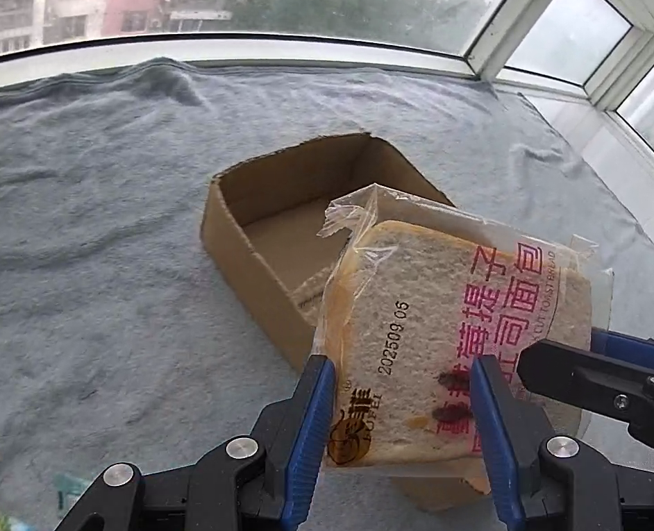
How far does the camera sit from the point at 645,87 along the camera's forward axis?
1020 millimetres

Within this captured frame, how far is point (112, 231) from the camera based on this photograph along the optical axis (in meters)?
0.28

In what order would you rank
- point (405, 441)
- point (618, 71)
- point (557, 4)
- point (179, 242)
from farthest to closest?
point (618, 71)
point (557, 4)
point (179, 242)
point (405, 441)

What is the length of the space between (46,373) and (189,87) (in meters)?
0.31

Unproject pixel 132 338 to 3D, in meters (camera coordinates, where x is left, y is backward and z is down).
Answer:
(0.125, -0.248, 0.045)

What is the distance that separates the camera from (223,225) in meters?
0.26

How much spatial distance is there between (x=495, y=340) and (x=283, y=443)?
8.4cm

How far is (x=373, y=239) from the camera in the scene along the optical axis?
0.431 feet

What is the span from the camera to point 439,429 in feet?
0.42

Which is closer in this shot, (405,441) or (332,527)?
(405,441)

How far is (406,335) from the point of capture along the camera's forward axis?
129 millimetres

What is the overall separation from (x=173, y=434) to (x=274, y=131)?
0.30 metres

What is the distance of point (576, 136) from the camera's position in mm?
817

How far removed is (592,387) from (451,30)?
28.33 inches

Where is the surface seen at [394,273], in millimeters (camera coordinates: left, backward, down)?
(-21, -130, 2)

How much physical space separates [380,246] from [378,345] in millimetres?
30

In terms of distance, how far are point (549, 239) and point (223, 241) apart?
0.41 m

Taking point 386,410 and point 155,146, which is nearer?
point 386,410

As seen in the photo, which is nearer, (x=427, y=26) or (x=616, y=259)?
(x=616, y=259)

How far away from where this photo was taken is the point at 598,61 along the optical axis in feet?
3.34

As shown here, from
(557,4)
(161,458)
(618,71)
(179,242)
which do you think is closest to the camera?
(161,458)

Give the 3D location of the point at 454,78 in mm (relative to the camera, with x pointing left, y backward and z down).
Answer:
(-222, -701, -344)

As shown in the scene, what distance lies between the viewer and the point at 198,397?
0.24m
